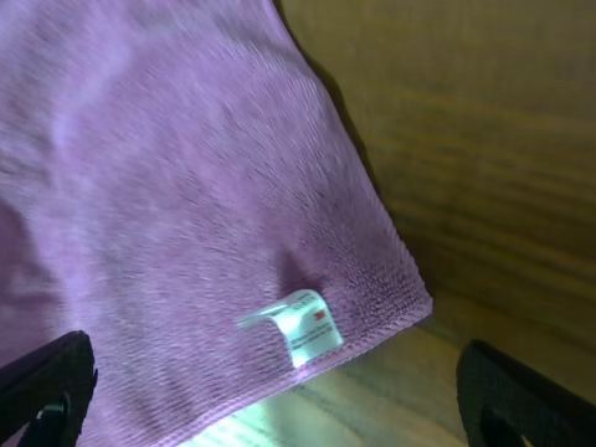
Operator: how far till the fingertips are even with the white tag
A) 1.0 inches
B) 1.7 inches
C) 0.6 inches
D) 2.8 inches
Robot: B
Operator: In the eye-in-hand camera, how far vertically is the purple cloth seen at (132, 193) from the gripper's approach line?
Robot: 0.5 inches up
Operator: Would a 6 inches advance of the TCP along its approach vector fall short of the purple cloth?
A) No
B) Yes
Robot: A
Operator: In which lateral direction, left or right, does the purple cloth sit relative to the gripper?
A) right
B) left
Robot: B
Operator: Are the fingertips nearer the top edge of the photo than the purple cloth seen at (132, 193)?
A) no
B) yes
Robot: A
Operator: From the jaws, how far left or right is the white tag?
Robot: 0.4 inches right
